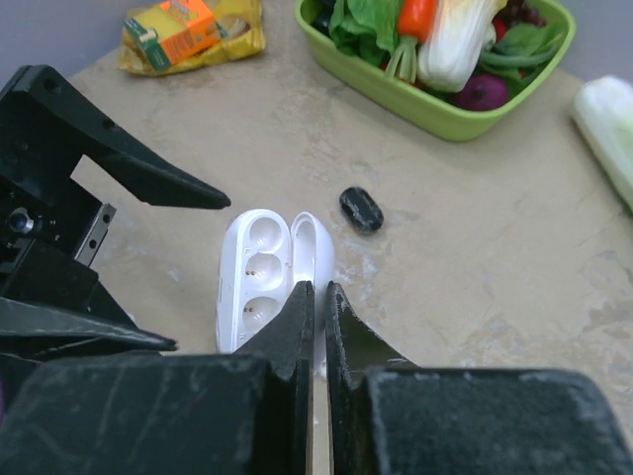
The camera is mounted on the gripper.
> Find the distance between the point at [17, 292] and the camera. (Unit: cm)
Around 20.6 centimetres
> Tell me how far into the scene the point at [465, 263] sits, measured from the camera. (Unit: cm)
Around 47.1 centimetres
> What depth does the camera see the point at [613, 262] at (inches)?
Around 18.4 inches
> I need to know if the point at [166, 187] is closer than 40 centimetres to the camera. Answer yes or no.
Yes
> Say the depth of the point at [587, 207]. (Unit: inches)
Around 19.7 inches
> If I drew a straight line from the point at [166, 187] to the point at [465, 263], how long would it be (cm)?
Around 36.0 centimetres
